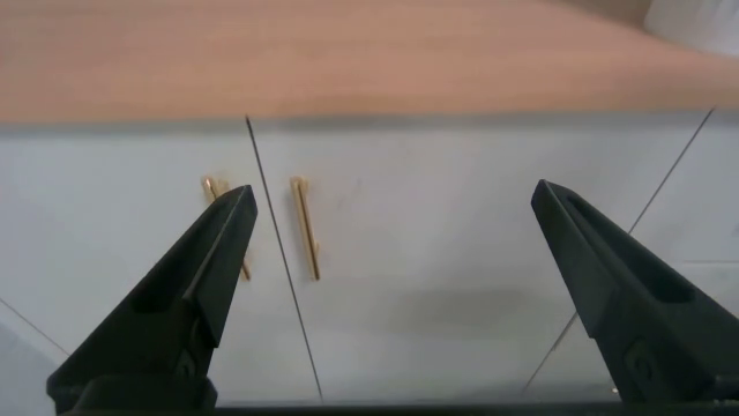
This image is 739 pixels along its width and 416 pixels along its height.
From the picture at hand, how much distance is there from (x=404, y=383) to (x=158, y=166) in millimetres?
634

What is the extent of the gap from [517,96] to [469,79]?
0.133ft

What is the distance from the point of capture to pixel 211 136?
328 millimetres

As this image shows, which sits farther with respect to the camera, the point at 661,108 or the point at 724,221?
the point at 724,221

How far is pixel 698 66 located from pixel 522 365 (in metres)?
0.551

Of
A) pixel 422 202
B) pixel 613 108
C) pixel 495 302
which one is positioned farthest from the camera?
pixel 495 302

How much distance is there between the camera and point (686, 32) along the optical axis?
354 mm

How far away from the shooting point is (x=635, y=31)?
0.400 meters

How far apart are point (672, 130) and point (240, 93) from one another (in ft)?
1.225

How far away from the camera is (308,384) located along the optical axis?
78.0 cm

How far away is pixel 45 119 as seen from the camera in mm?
309

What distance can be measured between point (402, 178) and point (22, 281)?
0.527m

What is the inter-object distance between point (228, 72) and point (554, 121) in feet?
0.916

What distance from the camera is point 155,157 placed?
0.344 metres

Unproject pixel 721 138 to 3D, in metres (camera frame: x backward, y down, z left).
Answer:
(-0.341, -0.071, -0.323)

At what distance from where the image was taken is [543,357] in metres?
0.674

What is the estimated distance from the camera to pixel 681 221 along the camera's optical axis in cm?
42.6

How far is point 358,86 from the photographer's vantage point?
293mm

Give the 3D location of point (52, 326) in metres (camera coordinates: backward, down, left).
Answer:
(-0.586, 0.175, 0.496)

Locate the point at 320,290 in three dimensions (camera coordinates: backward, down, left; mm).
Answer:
(-513, 103, 65)

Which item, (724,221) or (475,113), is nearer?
(475,113)

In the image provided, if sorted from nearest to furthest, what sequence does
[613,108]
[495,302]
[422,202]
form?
[613,108], [422,202], [495,302]

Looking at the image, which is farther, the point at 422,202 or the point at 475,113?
the point at 422,202
